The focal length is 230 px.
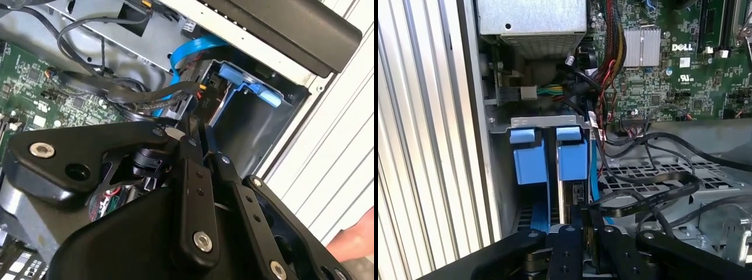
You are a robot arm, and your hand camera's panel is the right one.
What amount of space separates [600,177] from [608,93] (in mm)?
106

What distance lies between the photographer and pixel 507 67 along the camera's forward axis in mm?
174

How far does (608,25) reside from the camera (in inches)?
8.20

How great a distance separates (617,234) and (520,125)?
95mm

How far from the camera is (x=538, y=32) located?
135mm

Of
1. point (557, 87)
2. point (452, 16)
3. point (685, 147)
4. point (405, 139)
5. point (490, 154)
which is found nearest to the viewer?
point (490, 154)

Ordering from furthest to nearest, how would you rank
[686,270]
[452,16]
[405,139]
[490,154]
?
[405,139] → [452,16] → [490,154] → [686,270]

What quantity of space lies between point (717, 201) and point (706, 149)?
0.446 ft

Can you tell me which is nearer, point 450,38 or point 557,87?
point 557,87

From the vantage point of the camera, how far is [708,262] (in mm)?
76

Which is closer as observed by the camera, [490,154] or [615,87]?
[490,154]

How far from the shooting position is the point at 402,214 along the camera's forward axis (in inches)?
12.56

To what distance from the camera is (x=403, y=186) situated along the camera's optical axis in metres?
0.311

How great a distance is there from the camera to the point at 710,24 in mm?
265

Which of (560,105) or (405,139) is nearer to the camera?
(560,105)

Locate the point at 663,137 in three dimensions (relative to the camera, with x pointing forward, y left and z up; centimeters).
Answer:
(32.0, -13.7, 0.8)

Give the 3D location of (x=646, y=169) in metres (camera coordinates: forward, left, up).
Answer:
(0.299, -0.106, -0.034)

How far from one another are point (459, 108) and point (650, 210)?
260 mm

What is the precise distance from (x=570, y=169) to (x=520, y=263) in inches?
3.23

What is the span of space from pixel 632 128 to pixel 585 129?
15.8 centimetres

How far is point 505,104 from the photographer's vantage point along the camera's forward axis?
17.8 centimetres

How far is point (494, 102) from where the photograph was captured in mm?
159

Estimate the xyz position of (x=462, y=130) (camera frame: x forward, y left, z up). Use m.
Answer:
(0.304, 0.135, 0.016)
